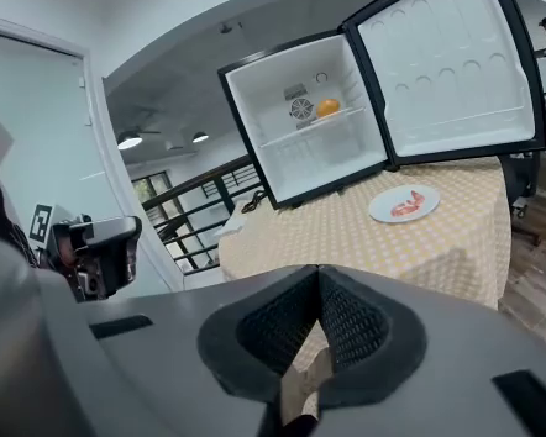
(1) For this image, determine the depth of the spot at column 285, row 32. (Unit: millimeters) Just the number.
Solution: 2423
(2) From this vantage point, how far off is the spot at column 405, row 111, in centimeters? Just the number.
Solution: 34.1
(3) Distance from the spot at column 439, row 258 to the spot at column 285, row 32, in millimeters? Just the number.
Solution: 4114
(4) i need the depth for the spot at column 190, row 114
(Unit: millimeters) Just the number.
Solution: 3532
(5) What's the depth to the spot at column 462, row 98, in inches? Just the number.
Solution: 8.4
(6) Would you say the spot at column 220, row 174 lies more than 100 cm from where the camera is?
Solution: Yes
